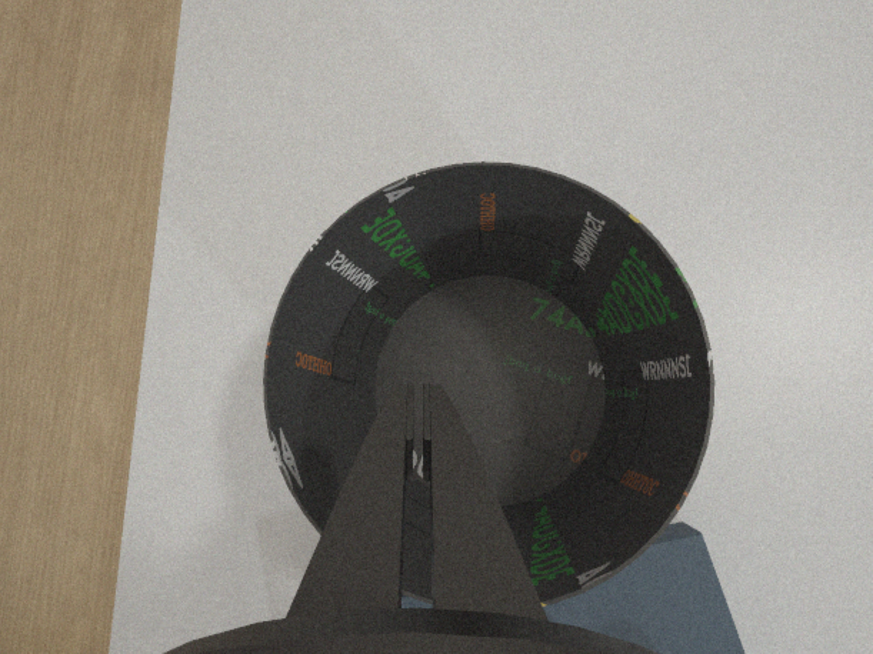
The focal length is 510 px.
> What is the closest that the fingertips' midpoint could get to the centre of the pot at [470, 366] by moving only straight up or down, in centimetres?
~1.6 centimetres
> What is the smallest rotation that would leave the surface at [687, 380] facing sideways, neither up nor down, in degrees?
~5°
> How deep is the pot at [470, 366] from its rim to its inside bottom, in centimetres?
~8.4 centimetres
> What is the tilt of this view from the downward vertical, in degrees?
~13°
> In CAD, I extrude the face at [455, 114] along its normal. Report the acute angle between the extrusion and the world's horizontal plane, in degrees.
~90°
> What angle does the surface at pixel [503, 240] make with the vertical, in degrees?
~12°
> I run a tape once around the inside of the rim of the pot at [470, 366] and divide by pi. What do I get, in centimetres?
~13.5 centimetres
